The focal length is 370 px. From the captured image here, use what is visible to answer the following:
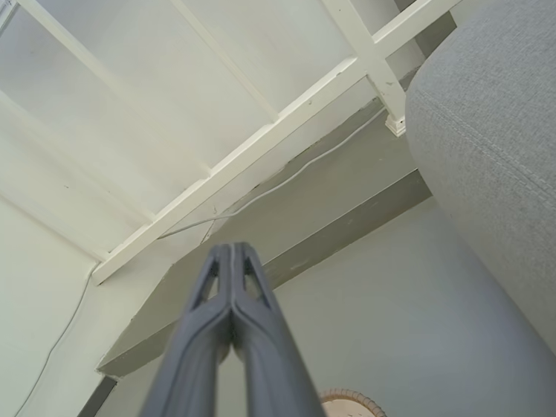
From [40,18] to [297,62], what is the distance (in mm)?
567

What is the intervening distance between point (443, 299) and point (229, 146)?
65.3cm

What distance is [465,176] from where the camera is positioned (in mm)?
327

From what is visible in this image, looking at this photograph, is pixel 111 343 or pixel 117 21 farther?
pixel 111 343

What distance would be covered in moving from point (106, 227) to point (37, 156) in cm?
25.3

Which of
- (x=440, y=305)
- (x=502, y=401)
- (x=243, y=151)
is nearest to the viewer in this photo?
(x=502, y=401)

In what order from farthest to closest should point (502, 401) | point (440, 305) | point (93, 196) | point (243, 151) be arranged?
point (93, 196), point (243, 151), point (440, 305), point (502, 401)

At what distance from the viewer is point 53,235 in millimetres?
861

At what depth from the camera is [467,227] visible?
366 millimetres

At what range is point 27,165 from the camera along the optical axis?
820 millimetres

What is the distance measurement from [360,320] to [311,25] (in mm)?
663

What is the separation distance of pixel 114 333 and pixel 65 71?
0.721 metres

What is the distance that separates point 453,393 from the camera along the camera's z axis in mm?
486

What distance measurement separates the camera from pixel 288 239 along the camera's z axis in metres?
0.790

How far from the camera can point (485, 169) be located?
11.77 inches

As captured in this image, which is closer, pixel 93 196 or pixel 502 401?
pixel 502 401

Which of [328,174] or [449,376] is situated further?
[328,174]

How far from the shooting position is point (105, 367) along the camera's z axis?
0.939 meters

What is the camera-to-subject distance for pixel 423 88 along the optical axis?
0.396 meters

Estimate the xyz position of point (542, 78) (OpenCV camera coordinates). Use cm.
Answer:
(17.8, -8.8, 27.4)

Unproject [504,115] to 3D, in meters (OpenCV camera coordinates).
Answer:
(0.162, -0.067, 0.290)

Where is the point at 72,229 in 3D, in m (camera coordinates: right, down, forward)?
(-0.528, 0.053, 0.869)

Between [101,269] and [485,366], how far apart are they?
2.768 ft
